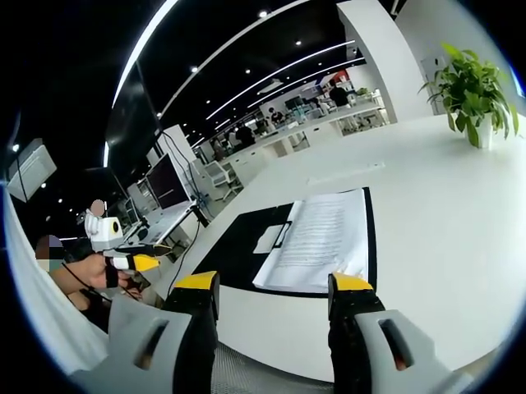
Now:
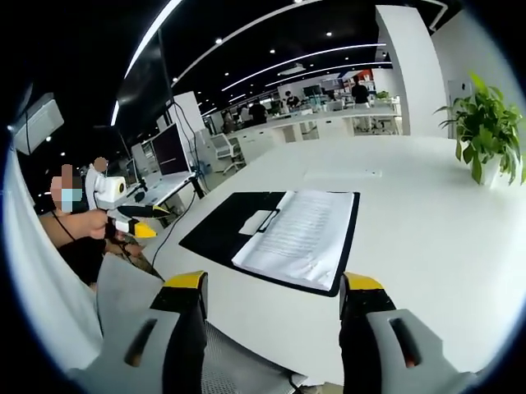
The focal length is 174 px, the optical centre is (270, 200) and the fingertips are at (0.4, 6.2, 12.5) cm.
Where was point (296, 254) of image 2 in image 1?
[321, 261]
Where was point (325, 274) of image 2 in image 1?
[359, 274]
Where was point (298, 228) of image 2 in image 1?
[316, 235]
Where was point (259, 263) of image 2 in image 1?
[283, 279]
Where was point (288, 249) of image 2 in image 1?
[311, 258]
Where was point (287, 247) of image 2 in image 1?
[309, 256]
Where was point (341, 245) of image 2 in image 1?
[365, 241]
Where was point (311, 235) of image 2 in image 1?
[331, 239]
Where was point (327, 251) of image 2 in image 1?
[353, 251]
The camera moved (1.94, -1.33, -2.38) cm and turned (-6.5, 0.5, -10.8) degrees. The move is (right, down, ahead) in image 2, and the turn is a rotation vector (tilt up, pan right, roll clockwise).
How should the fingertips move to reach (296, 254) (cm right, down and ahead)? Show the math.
Match in image 1: (321, 261)
Lens distortion: too large to triangulate
Depth: about 32.1 cm
Right of the camera: about 5.0 cm
Down from the camera: about 10.3 cm
Offset = (right, down, depth) - fingertips = (5.0, 10.3, 32.1) - (0.4, 6.2, 12.5) = (4.6, 4.1, 19.6) cm
Between the fingers? no
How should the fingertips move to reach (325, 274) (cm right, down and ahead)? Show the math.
Match in image 1: (359, 274)
Lens distortion: too large to triangulate
Depth: about 26.0 cm
Right of the camera: about 9.1 cm
Down from the camera: about 12.3 cm
Offset = (right, down, depth) - fingertips = (9.1, 12.3, 26.0) - (0.4, 6.2, 12.5) = (8.7, 6.1, 13.5) cm
Between the fingers? no
